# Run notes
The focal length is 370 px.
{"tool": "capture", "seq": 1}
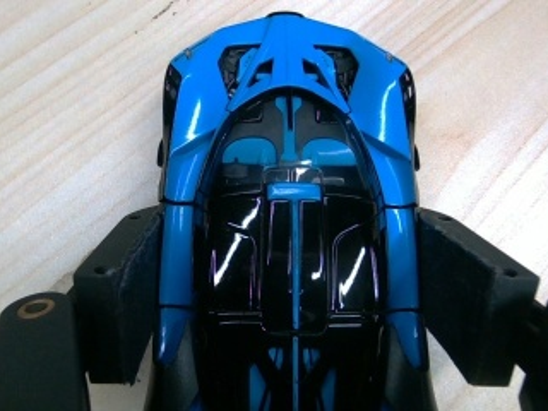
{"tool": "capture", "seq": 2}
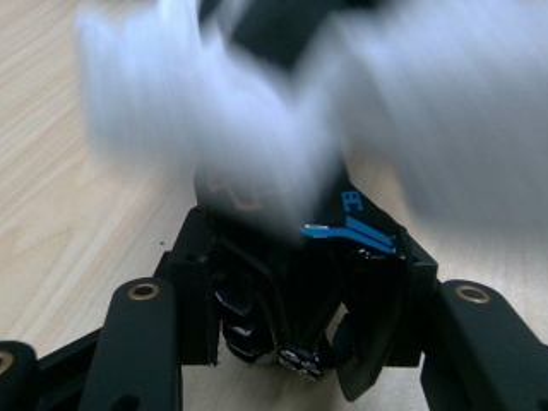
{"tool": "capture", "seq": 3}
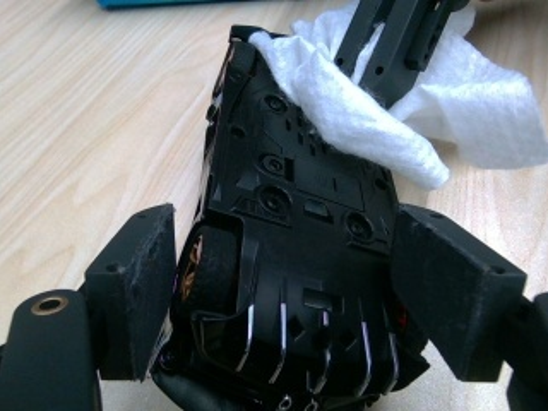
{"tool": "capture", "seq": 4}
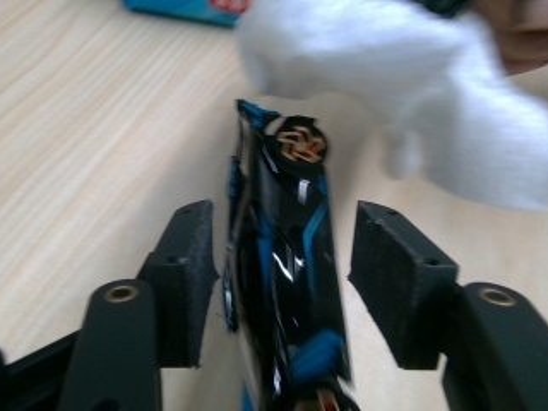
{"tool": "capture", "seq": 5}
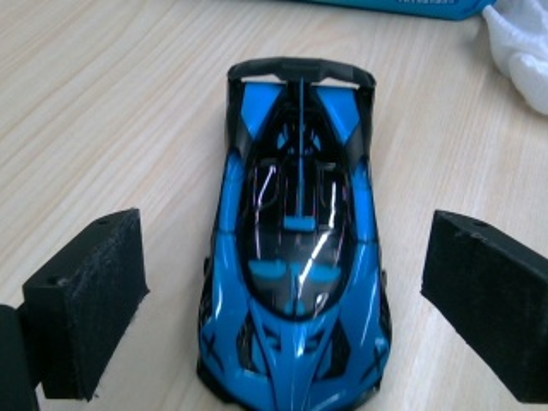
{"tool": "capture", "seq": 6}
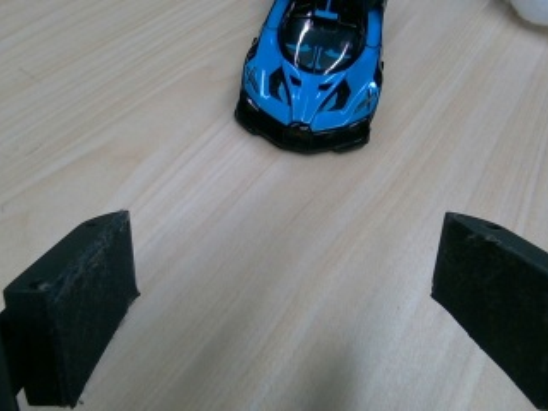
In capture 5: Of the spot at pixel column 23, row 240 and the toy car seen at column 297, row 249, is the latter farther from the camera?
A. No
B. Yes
A
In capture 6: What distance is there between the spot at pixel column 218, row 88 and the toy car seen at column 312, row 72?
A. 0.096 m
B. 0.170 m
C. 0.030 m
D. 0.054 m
D
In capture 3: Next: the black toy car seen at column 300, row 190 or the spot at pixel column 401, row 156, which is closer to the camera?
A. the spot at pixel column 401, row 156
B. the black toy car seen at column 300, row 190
B
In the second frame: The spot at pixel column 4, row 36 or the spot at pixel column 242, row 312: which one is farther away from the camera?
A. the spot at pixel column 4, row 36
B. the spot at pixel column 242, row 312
A
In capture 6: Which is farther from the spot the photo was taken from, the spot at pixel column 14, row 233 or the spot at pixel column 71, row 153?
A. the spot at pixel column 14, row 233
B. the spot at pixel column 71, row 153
B
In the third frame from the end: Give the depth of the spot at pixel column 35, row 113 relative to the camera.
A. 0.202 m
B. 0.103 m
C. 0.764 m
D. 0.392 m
A
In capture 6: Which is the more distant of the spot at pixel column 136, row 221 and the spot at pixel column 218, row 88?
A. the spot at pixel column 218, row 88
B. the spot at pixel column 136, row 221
A
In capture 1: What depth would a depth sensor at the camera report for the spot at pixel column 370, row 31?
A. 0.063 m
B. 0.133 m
B
